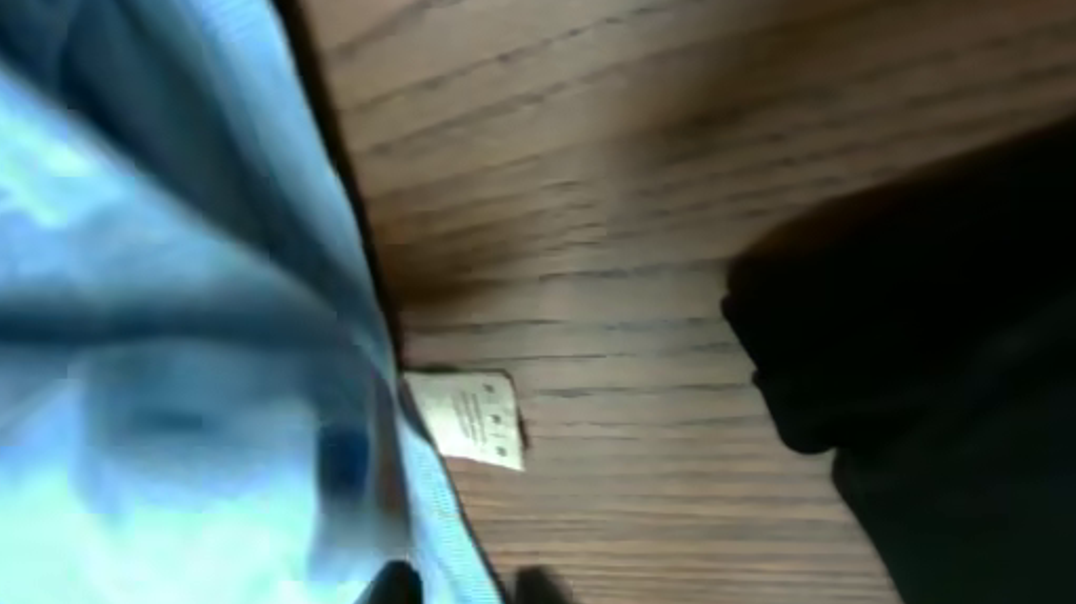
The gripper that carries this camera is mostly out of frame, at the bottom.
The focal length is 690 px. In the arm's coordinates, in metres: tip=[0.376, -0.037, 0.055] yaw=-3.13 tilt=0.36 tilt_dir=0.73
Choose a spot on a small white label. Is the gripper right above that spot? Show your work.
Small white label: pixel (476, 421)
Going straight down, the gripper lands at: (549, 342)
Gap right in the picture ≈ -0.015 m
Gap up in the picture ≈ -0.027 m
Picture right, in the arm's axes = (cos(yaw), sin(yaw)) = (cos(-3.13), sin(-3.13)) = (-1.000, -0.012)
Picture up, in the arm's axes = (-sin(yaw), cos(yaw)) = (0.012, -1.000)
Move = gap right × picture right + gap up × picture up = -0.015 × (-1.000, -0.012) + (-0.027) × (0.012, -1.000) = (0.015, 0.027) m
Target = tip + move = (0.376, -0.037) + (0.015, 0.027) = (0.391, -0.010) m
Distance to move = √(0.015² + 0.027²) = 0.031 m
Lined up (within 0.02 m)? 0.031 ≥ 0.02, so no
